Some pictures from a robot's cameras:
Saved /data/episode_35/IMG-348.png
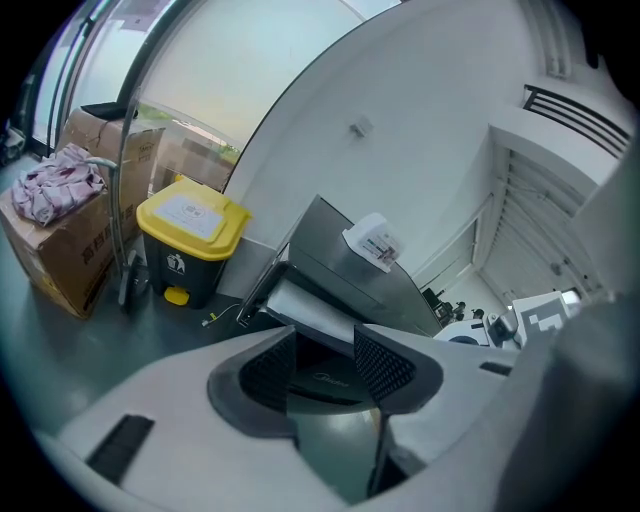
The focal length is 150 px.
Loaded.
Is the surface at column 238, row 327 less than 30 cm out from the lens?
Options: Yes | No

Yes

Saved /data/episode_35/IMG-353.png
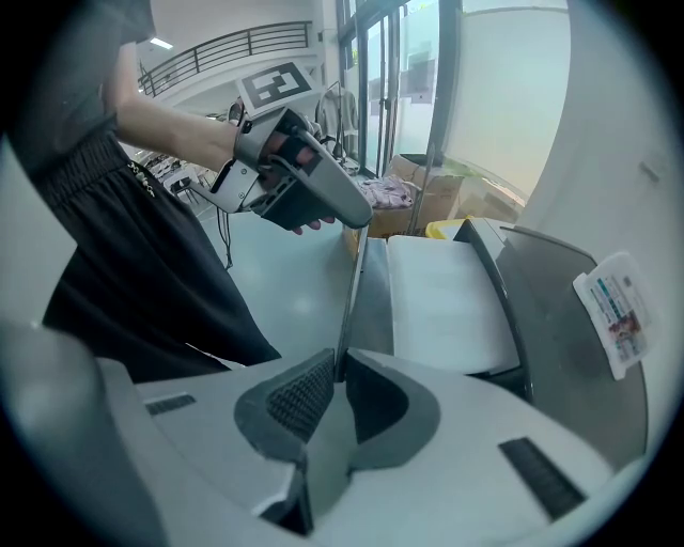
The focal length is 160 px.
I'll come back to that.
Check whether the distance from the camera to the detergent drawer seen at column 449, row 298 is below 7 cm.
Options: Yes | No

No

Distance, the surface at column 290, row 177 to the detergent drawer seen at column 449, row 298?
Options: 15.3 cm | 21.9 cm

21.9 cm

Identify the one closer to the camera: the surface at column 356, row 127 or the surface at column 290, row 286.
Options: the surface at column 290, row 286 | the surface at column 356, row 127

the surface at column 290, row 286

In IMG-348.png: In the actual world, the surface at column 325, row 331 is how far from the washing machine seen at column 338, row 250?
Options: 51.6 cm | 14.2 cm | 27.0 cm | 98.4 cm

14.2 cm

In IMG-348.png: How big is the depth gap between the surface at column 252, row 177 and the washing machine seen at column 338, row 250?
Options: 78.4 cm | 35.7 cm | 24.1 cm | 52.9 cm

35.7 cm

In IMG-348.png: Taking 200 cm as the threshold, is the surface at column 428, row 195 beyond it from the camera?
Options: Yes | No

No

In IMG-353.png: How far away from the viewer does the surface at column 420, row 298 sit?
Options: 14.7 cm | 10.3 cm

14.7 cm

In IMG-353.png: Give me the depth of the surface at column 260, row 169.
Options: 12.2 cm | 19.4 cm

12.2 cm

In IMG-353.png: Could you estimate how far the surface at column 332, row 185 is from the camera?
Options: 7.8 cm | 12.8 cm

12.8 cm

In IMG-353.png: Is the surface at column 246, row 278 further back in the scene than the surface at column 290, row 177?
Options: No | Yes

Yes

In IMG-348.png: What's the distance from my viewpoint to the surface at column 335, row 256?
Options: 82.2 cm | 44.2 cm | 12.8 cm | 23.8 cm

23.8 cm

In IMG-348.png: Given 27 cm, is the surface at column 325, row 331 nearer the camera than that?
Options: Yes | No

Yes

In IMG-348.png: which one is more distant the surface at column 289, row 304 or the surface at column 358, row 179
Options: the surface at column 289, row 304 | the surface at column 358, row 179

the surface at column 358, row 179

